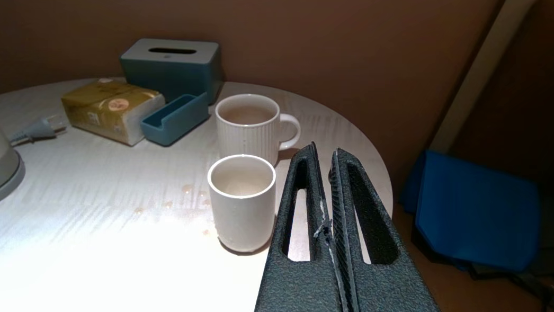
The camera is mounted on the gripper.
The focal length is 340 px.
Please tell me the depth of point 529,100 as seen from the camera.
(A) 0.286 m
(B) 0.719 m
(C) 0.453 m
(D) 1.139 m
(B) 0.719 m
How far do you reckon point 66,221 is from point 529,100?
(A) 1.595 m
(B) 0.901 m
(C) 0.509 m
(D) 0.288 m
(B) 0.901 m
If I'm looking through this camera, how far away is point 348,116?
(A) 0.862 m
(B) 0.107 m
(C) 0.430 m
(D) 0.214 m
(A) 0.862 m
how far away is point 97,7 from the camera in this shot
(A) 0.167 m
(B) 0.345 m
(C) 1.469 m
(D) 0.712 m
(D) 0.712 m
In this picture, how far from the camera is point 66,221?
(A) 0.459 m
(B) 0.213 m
(A) 0.459 m
